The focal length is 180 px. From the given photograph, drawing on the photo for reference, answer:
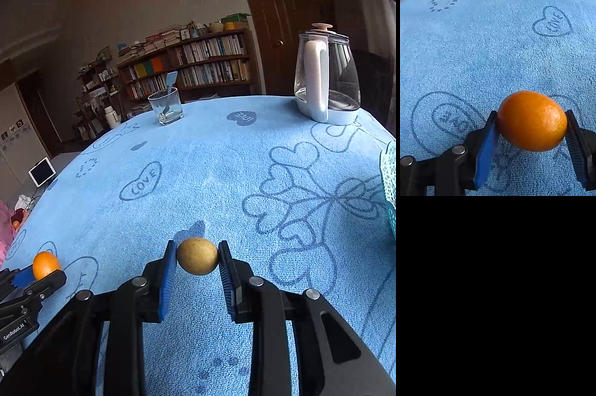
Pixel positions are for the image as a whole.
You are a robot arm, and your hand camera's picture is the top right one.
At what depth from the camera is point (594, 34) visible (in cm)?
21.5

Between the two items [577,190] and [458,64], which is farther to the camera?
[458,64]

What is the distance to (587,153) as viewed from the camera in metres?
0.072

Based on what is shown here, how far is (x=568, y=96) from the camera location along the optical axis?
0.521 ft

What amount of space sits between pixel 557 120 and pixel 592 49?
150mm

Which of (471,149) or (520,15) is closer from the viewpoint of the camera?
(471,149)

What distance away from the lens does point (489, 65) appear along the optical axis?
185 millimetres

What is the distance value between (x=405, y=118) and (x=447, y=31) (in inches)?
5.00

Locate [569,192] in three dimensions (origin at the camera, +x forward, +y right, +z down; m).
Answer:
(0.108, 0.045, 0.068)

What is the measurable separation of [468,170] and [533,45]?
167 mm

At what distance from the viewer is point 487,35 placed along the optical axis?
215 millimetres

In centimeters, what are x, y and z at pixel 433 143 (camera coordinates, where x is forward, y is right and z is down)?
(13.6, -5.2, 3.7)

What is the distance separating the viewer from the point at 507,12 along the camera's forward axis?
9.65 inches

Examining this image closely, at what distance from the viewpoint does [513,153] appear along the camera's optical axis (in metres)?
0.131

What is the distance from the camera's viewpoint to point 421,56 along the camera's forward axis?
0.637ft

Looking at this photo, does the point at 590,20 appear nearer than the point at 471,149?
No

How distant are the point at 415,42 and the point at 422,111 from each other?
0.340ft
